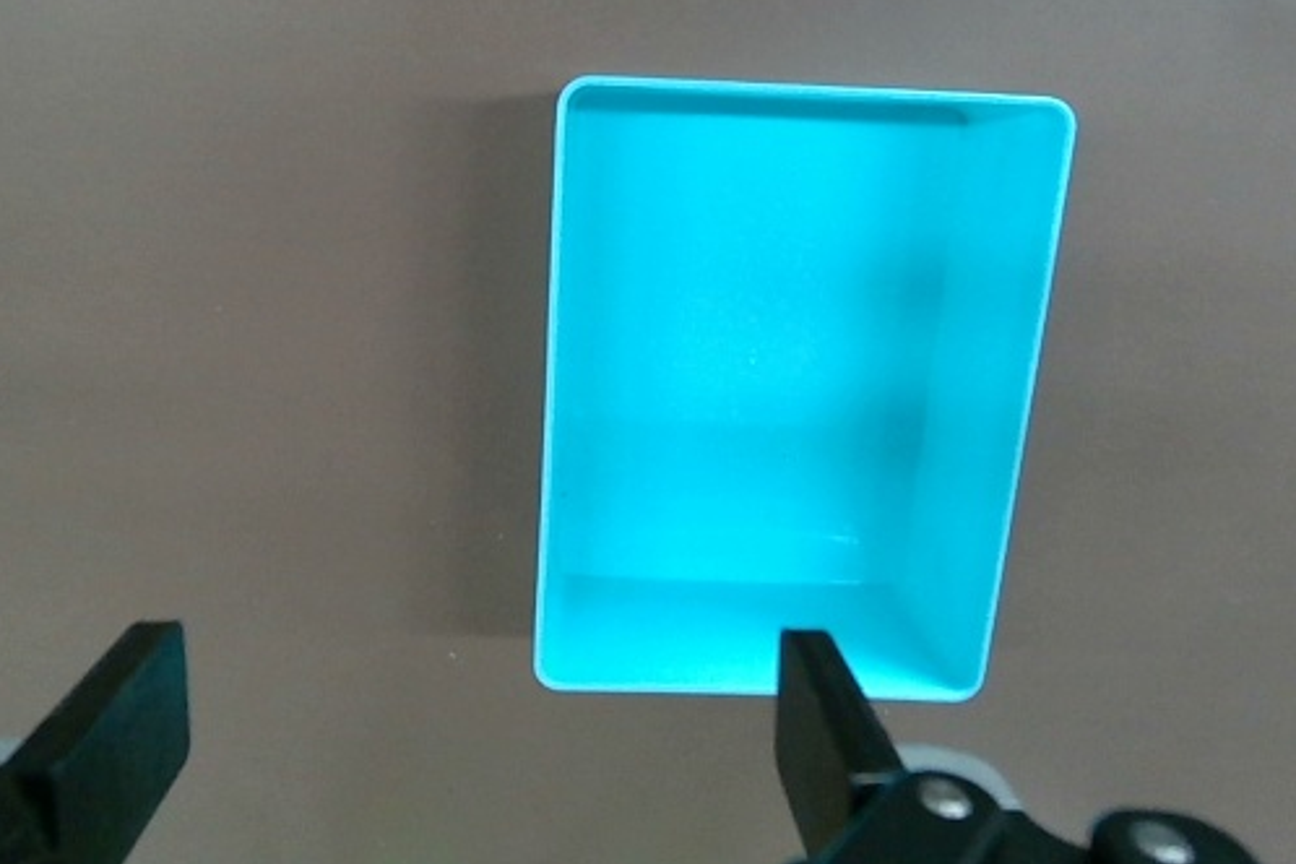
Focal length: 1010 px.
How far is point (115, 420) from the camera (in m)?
0.600
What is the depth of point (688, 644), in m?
0.565
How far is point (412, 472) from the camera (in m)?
0.608
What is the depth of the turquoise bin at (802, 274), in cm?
54.2
